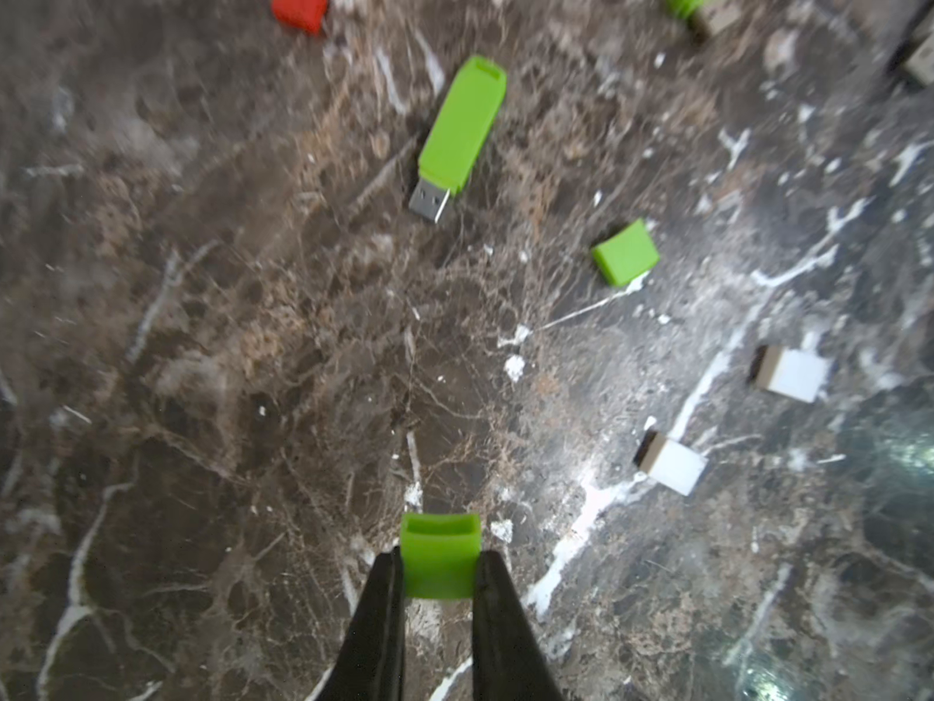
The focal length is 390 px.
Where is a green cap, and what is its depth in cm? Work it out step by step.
Position in the image: (439, 546)
Edge pixels: (401, 556), (477, 557)
Size in pixels = sqrt((477 - 401)^2 + (557 - 556)^2) = 76 px
True size ≈ 1.7 cm
Distance = focal length * true size / size in pixels = 390 * 1.7 / 76 = 8.7 cm
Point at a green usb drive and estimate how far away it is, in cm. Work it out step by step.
Position in the image: (461, 121)
Edge pixels: (432, 128), (480, 149)
Size in pixels = sqrt((480 - 432)^2 + (149 - 128)^2) = 52 px
True size ≈ 1.9 cm
Distance = focal length * true size / size in pixels = 390 * 1.9 / 52 = 14.2 cm
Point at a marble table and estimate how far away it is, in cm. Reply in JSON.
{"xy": [185, 365], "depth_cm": 16.3}
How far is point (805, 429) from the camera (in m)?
0.155
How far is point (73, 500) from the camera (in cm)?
16.9
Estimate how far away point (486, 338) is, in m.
0.157
